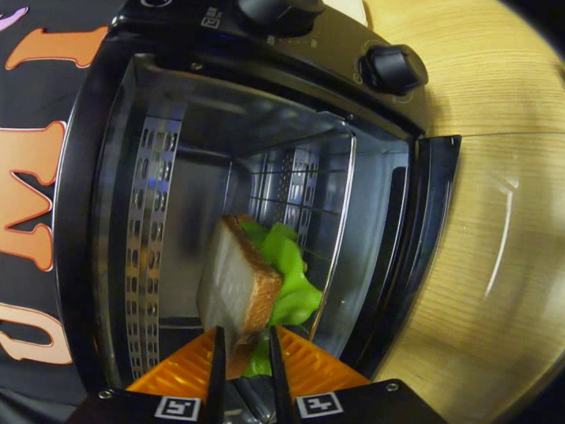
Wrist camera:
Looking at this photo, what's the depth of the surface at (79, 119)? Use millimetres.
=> 59 millimetres
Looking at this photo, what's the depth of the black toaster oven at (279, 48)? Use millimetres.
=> 74 millimetres
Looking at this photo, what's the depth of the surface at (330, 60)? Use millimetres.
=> 84 millimetres
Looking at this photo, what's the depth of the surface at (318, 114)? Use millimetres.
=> 114 millimetres
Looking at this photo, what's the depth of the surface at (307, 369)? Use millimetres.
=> 88 millimetres
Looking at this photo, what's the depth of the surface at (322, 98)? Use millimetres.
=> 99 millimetres
